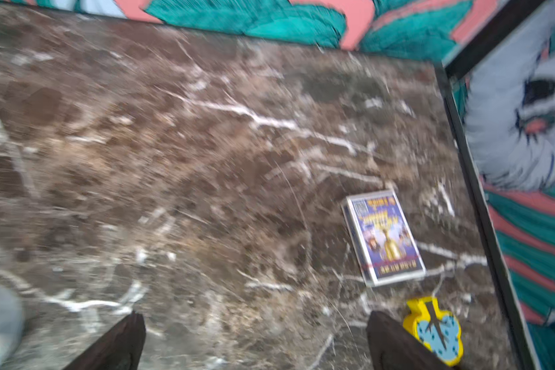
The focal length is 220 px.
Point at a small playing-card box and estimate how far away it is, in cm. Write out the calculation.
Position in the image: (384, 237)
Opposite edges: (354, 246), (410, 229)
Size in the image = √((410 - 354)² + (246 - 229)²) = 59 px
Physical size ≈ 6.5 cm
Distance from the camera = focal length · physical size / size in the image = 220 · 6.5 / 59 = 24.2 cm
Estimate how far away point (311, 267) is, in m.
0.241
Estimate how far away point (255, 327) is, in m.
0.217
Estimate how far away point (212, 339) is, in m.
0.211
